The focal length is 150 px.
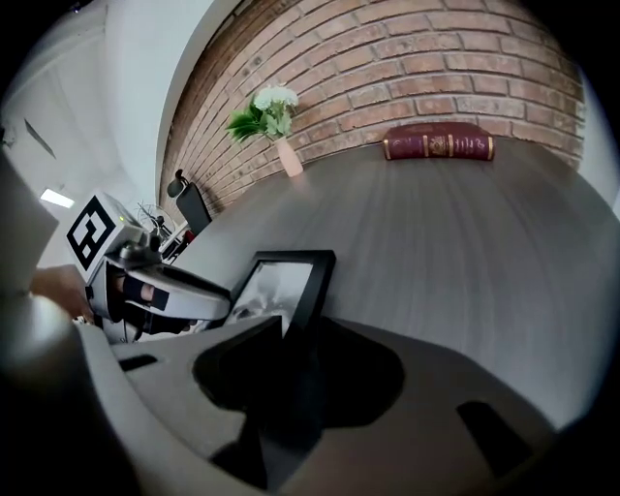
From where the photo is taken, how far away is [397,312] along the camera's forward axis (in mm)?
93

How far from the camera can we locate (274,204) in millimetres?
356

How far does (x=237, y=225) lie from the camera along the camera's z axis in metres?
0.384

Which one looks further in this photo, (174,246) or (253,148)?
(174,246)

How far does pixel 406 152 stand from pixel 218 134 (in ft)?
2.880

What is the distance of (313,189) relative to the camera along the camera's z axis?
1.040ft

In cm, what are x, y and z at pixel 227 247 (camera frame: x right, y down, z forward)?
(-17.3, -0.2, 31.1)

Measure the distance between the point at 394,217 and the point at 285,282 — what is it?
0.473 ft

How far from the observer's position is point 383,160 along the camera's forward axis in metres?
0.277

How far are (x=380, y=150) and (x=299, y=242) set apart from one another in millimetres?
357

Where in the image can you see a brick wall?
(437, 58)

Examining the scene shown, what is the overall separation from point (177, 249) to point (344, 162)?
2.014 m

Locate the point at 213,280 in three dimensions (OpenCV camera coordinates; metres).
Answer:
(-0.164, 0.058, 0.240)

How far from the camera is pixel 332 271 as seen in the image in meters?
0.145

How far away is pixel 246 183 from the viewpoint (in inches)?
32.68

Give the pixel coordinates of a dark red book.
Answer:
(439, 141)

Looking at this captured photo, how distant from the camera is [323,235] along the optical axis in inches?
7.49

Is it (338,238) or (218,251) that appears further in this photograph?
(218,251)
